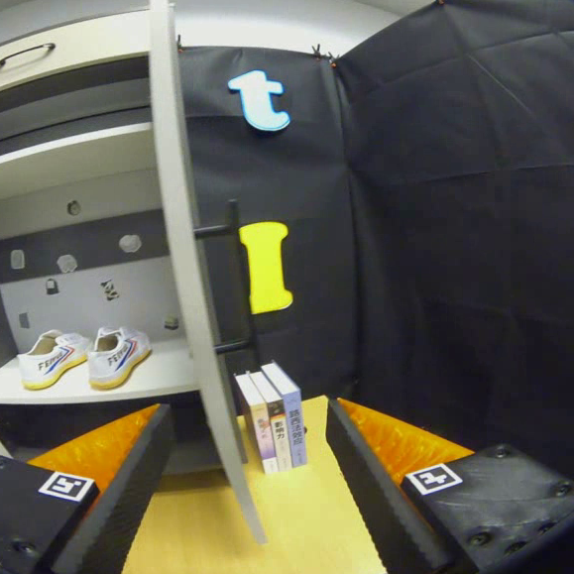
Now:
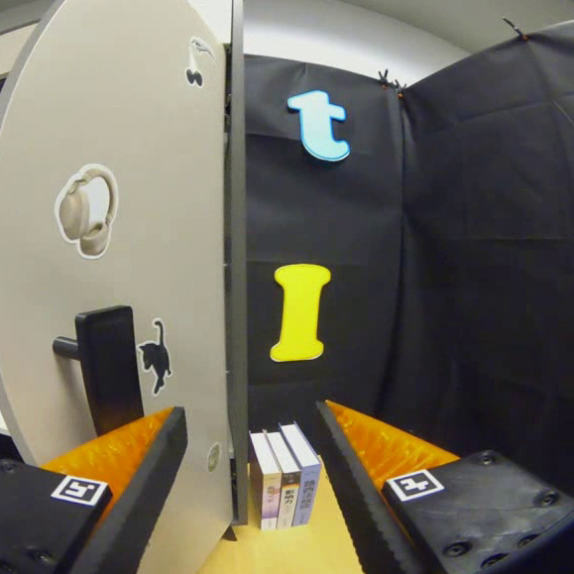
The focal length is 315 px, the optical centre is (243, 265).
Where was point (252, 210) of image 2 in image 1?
[204, 183]
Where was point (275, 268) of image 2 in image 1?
[236, 229]
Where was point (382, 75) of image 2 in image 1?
[315, 49]
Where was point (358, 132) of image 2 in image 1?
[296, 102]
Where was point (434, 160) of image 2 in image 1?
[369, 118]
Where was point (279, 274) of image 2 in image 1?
[241, 234]
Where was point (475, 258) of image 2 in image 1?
[415, 200]
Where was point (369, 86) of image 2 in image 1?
[303, 60]
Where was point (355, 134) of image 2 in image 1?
[294, 104]
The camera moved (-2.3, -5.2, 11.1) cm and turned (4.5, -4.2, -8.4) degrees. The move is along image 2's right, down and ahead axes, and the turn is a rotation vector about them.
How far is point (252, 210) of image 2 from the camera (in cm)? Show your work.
In image 1: (204, 183)
Lens distortion: too large to triangulate
Depth ≈ 82.7 cm
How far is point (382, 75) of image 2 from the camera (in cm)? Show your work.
In image 1: (315, 49)
Lens distortion: too large to triangulate
Depth ≈ 91.7 cm
